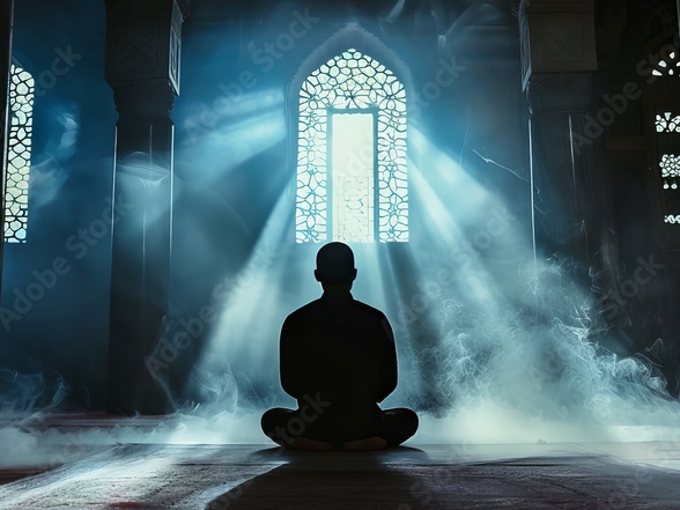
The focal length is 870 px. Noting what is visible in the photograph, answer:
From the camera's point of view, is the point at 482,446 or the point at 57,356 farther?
the point at 57,356

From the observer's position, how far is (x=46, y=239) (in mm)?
11303

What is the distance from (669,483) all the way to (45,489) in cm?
203

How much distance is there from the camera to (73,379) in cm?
1102

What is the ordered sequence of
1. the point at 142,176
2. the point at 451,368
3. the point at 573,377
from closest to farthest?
the point at 573,377, the point at 142,176, the point at 451,368

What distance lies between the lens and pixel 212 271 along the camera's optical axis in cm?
1142

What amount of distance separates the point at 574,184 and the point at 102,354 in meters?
6.31

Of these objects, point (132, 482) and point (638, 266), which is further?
point (638, 266)

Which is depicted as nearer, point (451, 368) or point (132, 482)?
point (132, 482)

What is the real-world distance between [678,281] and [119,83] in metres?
7.51

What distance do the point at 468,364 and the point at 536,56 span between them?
4.01 meters

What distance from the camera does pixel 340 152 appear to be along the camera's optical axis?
1200 centimetres

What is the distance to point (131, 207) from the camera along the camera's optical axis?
338 inches

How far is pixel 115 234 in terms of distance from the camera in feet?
28.1

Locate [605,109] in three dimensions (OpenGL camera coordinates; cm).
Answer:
(372, 205, -1232)

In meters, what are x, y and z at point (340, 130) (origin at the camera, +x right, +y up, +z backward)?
(0.01, 1.73, -12.07)

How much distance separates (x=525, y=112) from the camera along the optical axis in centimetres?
1083

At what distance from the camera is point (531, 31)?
8.00m

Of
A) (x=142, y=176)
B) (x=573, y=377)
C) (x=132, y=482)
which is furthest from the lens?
(x=142, y=176)

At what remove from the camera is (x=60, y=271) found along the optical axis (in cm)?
1125

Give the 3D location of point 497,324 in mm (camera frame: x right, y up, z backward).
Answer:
(1833, -806, -10191)

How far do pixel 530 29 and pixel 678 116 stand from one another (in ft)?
16.1

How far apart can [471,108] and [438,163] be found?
0.91 m
